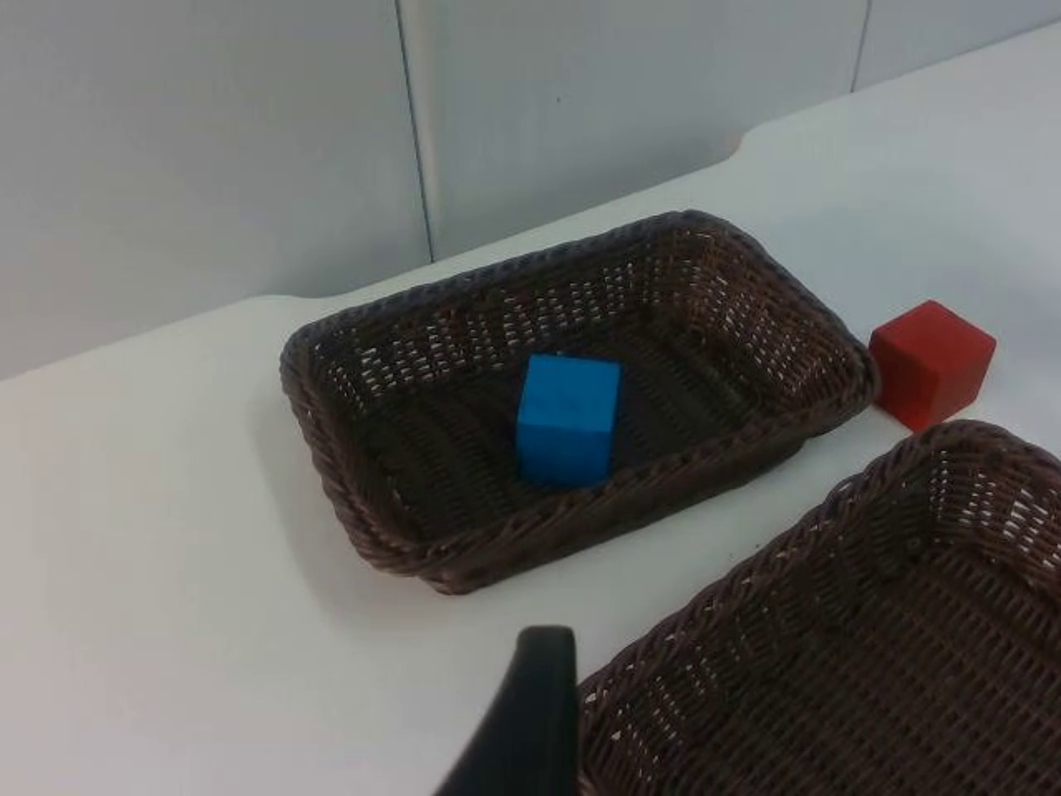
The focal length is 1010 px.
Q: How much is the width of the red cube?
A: It's about 3.0 inches across.
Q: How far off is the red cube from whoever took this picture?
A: Approximately 22.4 inches.
